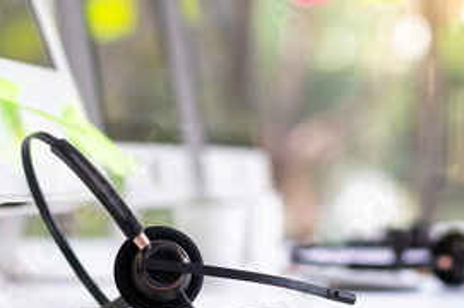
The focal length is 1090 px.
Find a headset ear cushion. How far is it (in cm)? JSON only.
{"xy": [132, 266], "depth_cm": 70.8}
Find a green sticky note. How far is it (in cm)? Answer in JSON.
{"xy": [96, 144], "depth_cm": 88.1}
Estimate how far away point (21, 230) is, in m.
1.060
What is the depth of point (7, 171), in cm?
77.8
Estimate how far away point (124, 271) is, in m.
0.710
